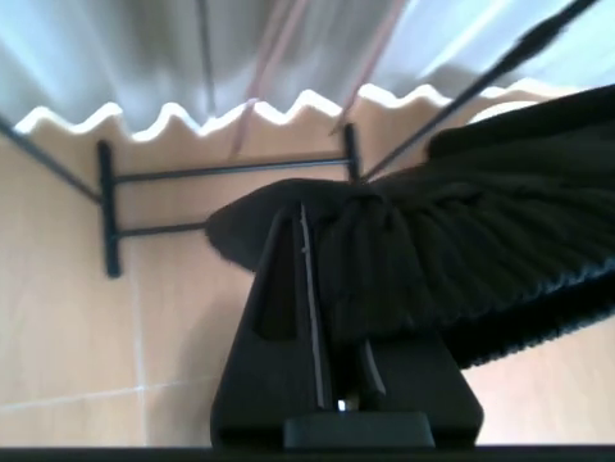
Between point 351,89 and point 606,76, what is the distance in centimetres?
86.8

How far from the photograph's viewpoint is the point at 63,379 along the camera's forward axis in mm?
1085

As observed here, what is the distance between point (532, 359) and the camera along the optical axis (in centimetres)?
137.9

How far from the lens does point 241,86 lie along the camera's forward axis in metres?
1.142

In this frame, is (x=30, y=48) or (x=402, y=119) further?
(x=402, y=119)

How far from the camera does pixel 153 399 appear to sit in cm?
111.8

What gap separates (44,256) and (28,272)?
0.058 metres

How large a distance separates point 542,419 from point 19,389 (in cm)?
151.6

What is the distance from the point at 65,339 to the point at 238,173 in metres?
0.668

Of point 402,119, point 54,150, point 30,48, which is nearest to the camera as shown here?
point 30,48

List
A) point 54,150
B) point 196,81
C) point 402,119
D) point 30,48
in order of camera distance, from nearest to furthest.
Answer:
point 30,48
point 196,81
point 54,150
point 402,119

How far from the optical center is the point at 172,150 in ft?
4.163

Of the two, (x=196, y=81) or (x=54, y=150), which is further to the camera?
(x=54, y=150)

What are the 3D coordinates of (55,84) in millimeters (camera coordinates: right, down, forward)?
(-607, -355, 987)

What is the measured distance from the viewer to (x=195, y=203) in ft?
4.109

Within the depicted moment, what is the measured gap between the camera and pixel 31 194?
3.840ft

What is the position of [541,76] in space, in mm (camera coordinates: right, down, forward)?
(755, -500, 1392)

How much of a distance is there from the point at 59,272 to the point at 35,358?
9.14 inches

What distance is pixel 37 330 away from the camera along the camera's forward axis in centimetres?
109.8

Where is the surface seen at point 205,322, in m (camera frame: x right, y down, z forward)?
(-0.289, 0.258, 1.191)

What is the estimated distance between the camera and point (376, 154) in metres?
1.397

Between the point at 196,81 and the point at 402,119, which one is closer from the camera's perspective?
the point at 196,81

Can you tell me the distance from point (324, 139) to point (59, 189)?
813mm
